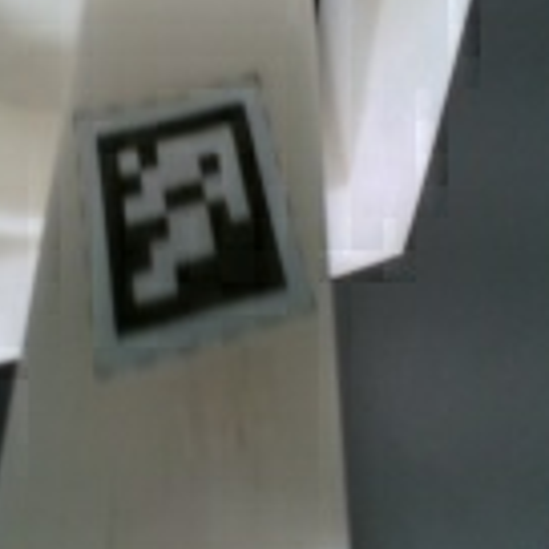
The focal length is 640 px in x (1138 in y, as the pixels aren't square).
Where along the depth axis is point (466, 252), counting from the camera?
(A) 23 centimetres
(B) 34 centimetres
(A) 23 centimetres
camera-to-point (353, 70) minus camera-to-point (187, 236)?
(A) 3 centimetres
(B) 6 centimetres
(B) 6 centimetres
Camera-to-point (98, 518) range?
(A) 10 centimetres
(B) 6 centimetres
(B) 6 centimetres
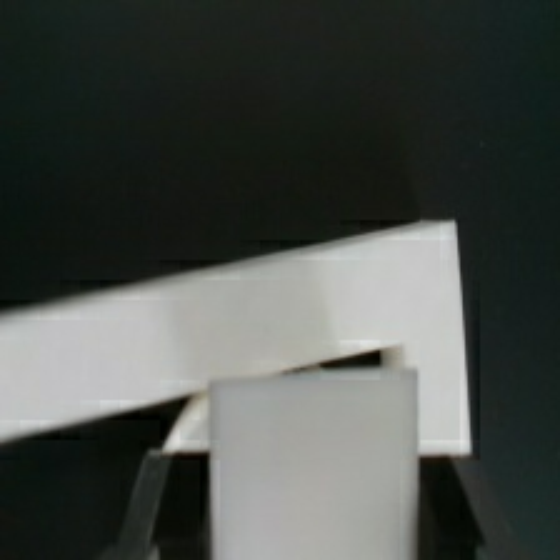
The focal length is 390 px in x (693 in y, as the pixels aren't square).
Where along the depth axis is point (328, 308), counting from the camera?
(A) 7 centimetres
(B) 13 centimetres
(B) 13 centimetres
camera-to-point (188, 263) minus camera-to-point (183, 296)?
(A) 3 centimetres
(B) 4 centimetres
(A) 3 centimetres
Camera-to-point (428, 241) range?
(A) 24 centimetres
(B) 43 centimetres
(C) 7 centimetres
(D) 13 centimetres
(D) 13 centimetres
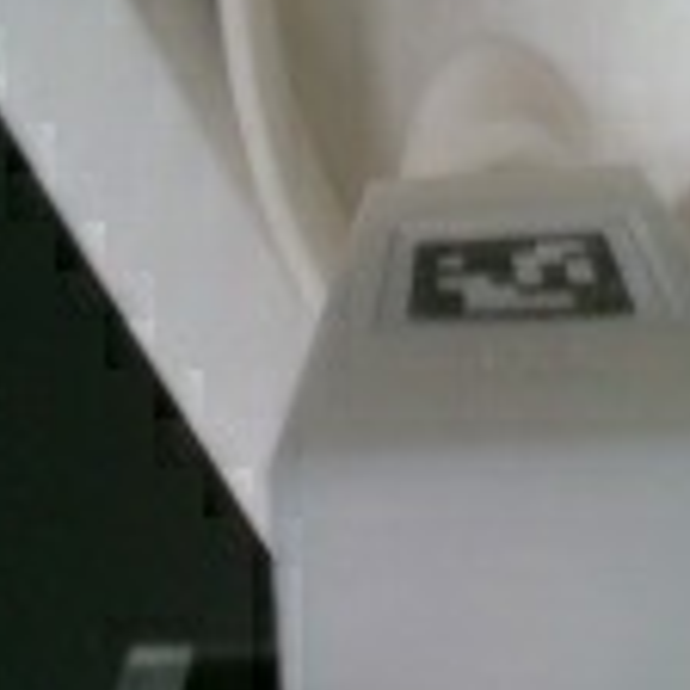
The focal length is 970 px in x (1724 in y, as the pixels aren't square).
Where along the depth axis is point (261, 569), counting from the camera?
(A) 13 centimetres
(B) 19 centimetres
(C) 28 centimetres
(B) 19 centimetres
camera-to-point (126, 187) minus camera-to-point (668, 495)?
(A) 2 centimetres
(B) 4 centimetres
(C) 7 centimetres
(C) 7 centimetres
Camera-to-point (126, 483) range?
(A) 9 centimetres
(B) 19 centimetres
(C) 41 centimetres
(B) 19 centimetres
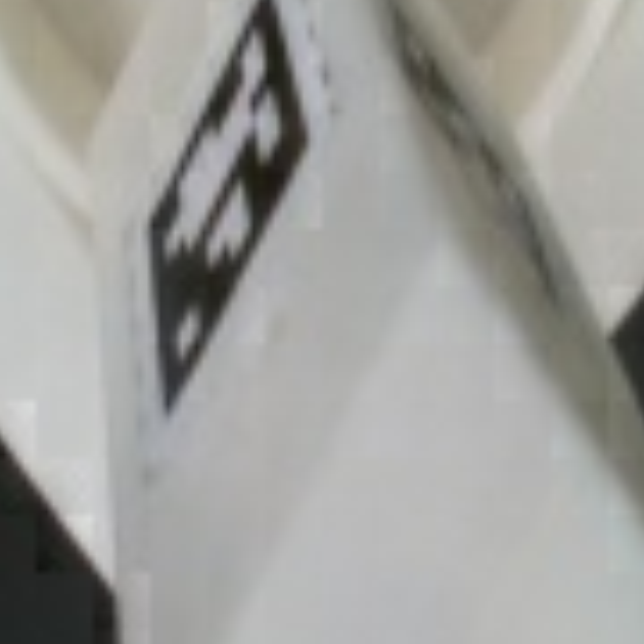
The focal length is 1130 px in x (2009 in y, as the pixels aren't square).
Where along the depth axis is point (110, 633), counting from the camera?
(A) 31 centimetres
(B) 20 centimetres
(B) 20 centimetres
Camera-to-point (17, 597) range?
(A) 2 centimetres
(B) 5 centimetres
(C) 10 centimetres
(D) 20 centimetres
(D) 20 centimetres
